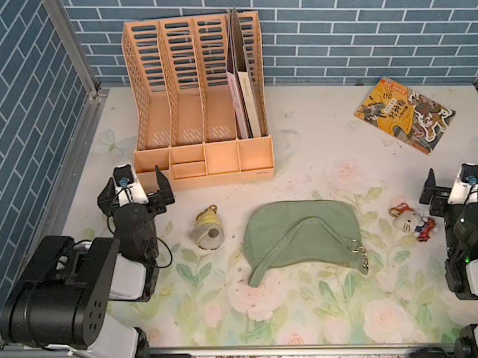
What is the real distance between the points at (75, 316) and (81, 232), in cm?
54.5
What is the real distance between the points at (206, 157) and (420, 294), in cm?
55.9
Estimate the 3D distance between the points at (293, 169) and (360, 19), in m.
0.43
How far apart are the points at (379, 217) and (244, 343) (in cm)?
40.5
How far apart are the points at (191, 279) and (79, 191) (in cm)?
37.3
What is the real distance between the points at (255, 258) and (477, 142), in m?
0.69
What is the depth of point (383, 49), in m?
1.17
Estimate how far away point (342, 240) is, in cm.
90.0
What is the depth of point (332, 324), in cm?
82.3
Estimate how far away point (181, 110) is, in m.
1.17
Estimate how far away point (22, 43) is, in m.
0.93
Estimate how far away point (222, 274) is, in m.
0.88
